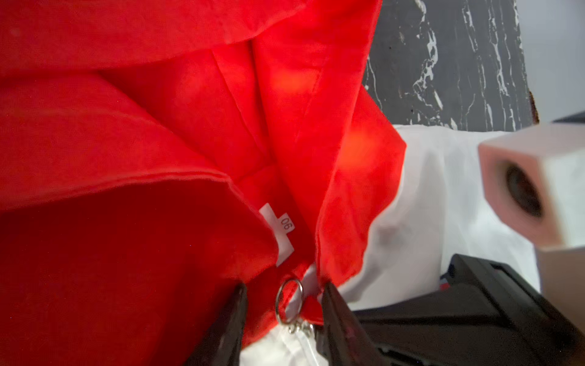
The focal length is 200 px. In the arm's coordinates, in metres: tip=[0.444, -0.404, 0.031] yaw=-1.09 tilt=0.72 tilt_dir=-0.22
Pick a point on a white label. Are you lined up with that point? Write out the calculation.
White label: pixel (281, 224)
Going straight down, the gripper lands at: (287, 294)
Gap right in the picture ≈ -0.002 m
Gap up in the picture ≈ 0.030 m
Picture right, in the arm's axes = (cos(yaw), sin(yaw)) = (cos(-1.09), sin(-1.09)) = (0.462, -0.887)
Picture up, in the arm's axes = (-sin(yaw), cos(yaw)) = (0.887, 0.462)
Move = gap right × picture right + gap up × picture up = -0.002 × (0.462, -0.887) + 0.030 × (0.887, 0.462) = (0.026, 0.016) m
Target = tip + move = (0.444, -0.404) + (0.026, 0.016) = (0.470, -0.388) m
Length of the move = √(0.026² + 0.016²) = 0.031 m
Lined up (within 0.02 m)? 0.031 ≥ 0.02, so no
